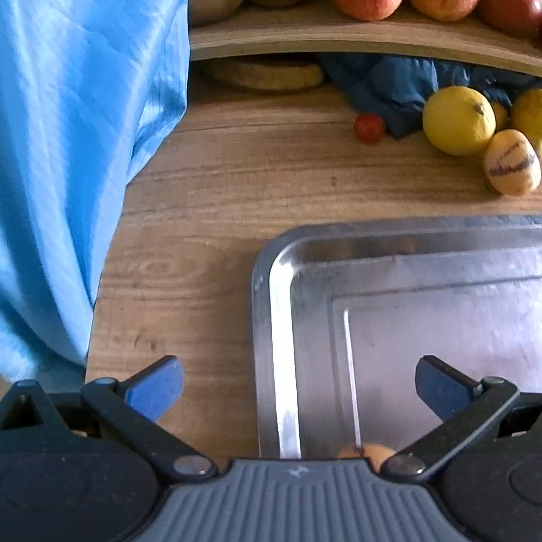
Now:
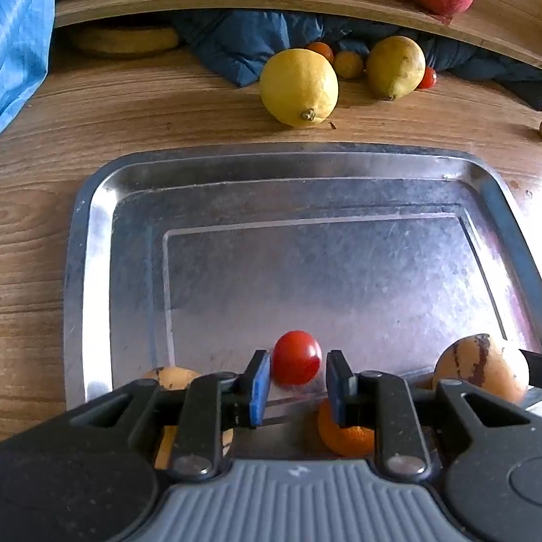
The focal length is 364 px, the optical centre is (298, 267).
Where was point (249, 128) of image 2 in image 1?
[412, 190]
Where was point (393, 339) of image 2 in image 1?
hidden
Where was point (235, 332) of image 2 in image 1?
[410, 400]
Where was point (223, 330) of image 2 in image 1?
[400, 398]
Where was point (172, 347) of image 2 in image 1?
[357, 417]
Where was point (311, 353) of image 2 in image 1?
hidden
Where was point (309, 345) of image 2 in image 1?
hidden
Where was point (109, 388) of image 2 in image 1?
[296, 449]
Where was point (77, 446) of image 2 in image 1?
on the gripper
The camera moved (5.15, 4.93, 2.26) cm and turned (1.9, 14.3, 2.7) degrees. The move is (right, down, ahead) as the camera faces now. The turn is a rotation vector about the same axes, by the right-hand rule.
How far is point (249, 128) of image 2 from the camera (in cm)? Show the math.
In image 1: (412, 190)
Lens distortion: too large to triangulate
Estimated depth ≈ 24.9 cm
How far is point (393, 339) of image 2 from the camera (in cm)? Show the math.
In image 1: hidden, so can't triangulate
Estimated depth ≈ 19.4 cm
